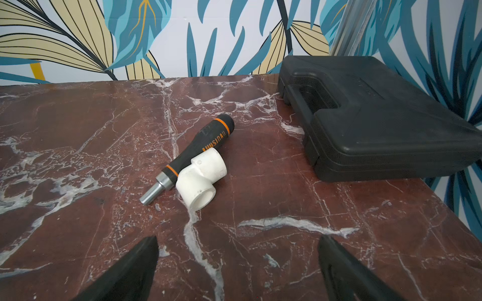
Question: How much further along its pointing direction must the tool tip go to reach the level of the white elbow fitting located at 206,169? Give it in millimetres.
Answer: 99 millimetres

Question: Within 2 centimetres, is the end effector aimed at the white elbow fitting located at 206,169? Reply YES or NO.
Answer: NO

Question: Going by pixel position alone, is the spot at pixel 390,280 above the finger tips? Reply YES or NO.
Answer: NO

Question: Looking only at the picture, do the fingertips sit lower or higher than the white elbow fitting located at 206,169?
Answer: lower

